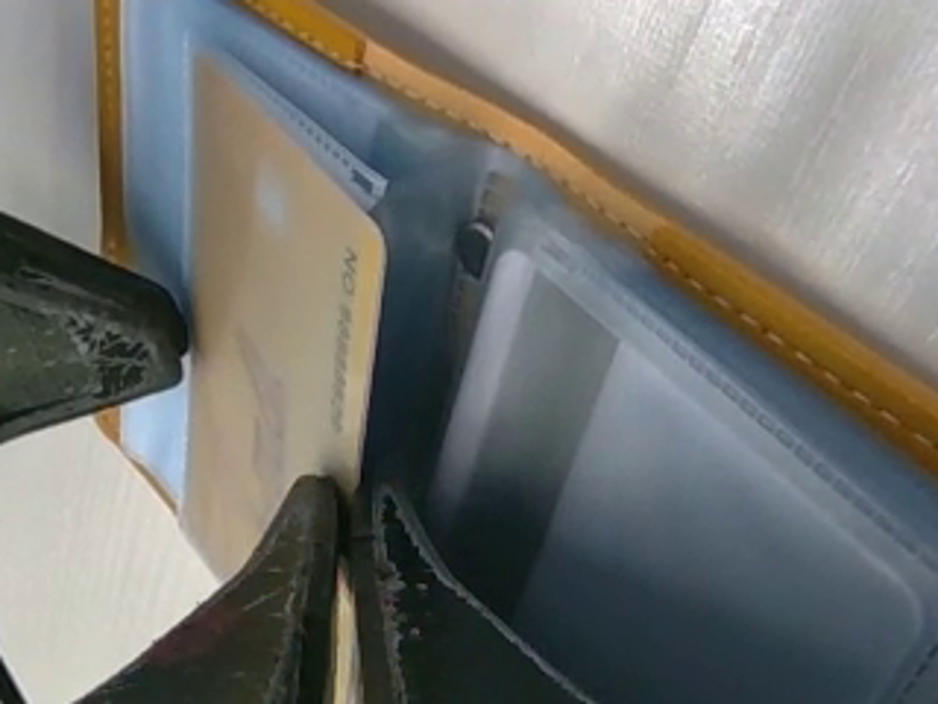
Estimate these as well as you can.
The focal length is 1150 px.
Query: How far should the end effector advance along its axis to be level with the gold card near (285, 247)?
(A) 2 cm
(B) 3 cm
Result: (A) 2 cm
Query: Lateral offset, tool tip to the card holder near (716, 508)?
(A) 3 cm left
(B) 3 cm right
Result: (B) 3 cm right
